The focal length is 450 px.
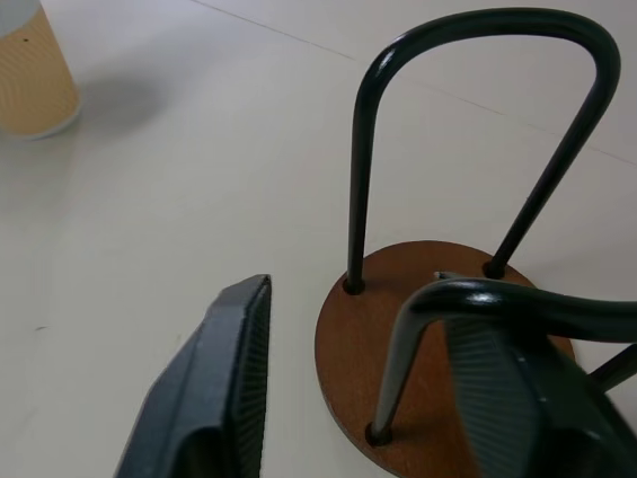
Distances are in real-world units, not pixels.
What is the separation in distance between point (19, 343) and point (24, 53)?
0.161 m

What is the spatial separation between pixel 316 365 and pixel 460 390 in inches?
3.97

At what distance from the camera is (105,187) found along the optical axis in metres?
0.257

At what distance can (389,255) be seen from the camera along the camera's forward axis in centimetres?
21.6

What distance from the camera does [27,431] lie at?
6.90 inches

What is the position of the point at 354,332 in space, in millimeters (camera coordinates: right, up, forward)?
(15, -40, 193)

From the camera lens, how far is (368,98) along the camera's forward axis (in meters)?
0.113

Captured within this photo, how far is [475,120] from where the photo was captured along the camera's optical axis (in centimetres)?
28.3

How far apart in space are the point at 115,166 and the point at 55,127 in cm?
6.0

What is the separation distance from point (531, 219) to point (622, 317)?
10.6 cm

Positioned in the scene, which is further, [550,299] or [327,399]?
[327,399]

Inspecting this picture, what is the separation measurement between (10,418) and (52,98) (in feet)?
0.626

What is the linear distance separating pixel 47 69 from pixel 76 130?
0.041 m

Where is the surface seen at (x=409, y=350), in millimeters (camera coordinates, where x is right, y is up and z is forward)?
(21, -25, 101)

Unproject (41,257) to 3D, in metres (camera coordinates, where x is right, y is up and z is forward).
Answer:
(-0.145, -0.010, 0.227)

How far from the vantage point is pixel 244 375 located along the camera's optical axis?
6.6 centimetres

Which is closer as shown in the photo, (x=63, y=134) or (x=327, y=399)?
(x=327, y=399)

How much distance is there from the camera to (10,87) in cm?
25.1

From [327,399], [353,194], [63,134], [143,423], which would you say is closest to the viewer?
[143,423]

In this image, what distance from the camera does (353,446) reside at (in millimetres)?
172

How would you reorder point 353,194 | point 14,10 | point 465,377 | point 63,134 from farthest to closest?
1. point 63,134
2. point 14,10
3. point 353,194
4. point 465,377

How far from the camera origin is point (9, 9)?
8.86 inches

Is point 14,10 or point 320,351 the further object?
point 14,10
